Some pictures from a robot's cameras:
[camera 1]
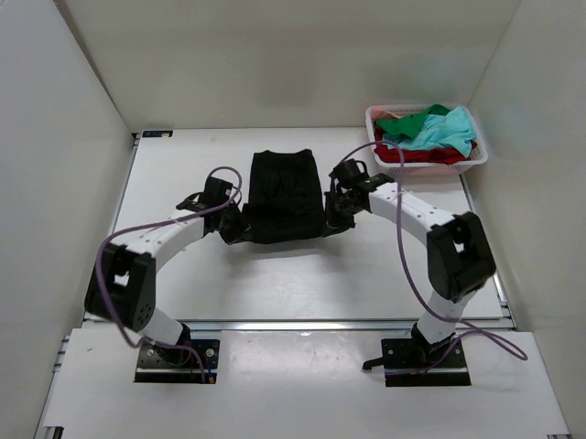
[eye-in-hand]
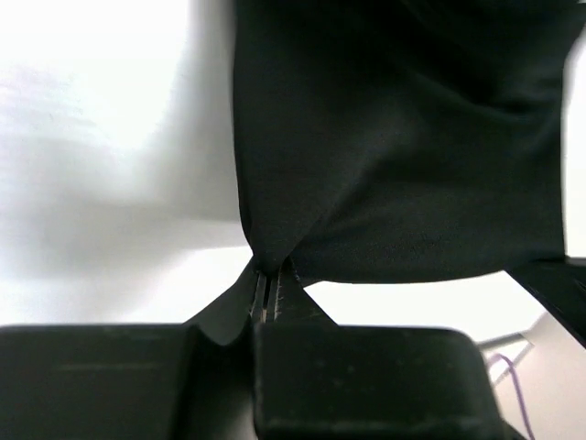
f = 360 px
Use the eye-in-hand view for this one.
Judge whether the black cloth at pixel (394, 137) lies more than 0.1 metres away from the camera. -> Yes
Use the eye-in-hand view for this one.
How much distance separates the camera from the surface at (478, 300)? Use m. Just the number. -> 0.447
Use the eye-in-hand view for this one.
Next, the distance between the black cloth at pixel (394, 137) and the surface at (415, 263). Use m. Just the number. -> 0.084
